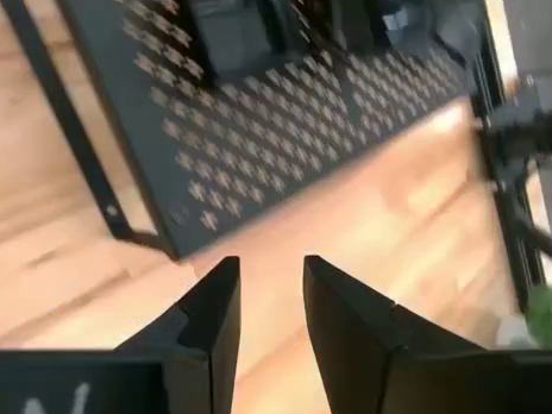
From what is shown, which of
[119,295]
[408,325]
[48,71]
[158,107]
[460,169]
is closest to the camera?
[408,325]

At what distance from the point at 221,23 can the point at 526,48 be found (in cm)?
332.2

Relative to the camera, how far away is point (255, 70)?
7.55 inches

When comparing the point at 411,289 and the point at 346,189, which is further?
the point at 411,289

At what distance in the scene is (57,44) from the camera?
263mm

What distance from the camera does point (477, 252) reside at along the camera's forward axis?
0.65 metres

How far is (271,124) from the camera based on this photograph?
0.21 metres

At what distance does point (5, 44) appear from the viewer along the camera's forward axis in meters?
0.24

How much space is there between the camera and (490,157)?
64.6 centimetres

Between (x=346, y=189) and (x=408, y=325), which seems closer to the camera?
(x=408, y=325)

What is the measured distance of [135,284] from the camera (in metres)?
0.30

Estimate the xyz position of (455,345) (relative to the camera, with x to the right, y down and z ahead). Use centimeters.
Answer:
(2.8, 2.2, 6.3)

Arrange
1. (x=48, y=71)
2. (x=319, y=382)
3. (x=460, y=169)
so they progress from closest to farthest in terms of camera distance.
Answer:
(x=48, y=71)
(x=319, y=382)
(x=460, y=169)

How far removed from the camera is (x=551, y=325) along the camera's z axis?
60.2 centimetres

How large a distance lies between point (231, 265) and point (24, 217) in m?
0.22

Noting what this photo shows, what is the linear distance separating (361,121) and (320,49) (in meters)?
0.06

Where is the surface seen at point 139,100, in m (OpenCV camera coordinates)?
(-0.061, -0.048, 0.167)

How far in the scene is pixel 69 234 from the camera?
26.7cm

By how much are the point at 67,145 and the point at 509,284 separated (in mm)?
747

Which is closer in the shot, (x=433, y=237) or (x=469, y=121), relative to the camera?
(x=433, y=237)

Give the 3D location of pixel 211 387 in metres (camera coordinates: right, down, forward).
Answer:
(-0.010, 0.028, 0.059)

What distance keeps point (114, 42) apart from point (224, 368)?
14.8 centimetres

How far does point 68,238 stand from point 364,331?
259mm
